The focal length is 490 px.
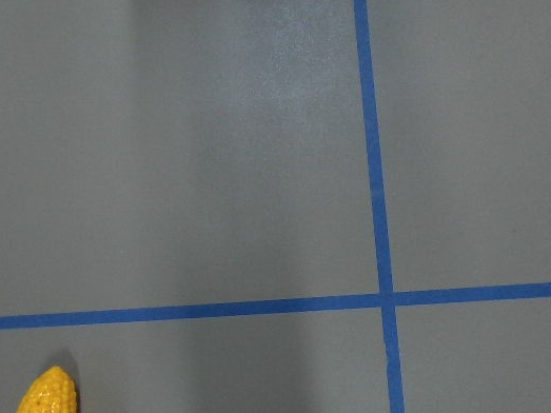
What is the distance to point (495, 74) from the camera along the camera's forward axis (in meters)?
0.37

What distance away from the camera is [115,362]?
14.55 inches

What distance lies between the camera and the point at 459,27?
373mm

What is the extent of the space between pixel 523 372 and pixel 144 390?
274mm

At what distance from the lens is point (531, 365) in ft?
1.12

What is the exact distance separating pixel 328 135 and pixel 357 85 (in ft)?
0.15

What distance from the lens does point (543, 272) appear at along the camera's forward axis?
347 mm

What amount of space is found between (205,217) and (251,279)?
60 mm

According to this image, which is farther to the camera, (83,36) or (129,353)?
(83,36)

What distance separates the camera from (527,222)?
0.35m

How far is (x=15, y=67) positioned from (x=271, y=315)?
0.30 m

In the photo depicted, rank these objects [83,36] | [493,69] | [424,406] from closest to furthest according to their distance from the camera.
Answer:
[424,406], [493,69], [83,36]

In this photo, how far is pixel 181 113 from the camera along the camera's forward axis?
0.39m

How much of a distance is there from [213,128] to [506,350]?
0.885 feet

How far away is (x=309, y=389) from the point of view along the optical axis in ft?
1.16

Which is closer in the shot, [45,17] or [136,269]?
[136,269]

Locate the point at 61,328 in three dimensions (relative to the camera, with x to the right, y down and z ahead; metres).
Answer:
(-0.168, 0.096, 0.377)

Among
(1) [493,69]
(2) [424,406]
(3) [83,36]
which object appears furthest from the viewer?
(3) [83,36]

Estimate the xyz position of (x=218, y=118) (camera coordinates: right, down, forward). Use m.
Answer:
(-0.045, -0.070, 0.384)

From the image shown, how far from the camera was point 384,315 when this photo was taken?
354mm

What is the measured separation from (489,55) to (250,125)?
0.19 m

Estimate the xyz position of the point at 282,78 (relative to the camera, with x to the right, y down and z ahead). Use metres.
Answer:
(0.006, -0.100, 0.383)

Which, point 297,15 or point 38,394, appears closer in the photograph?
point 38,394
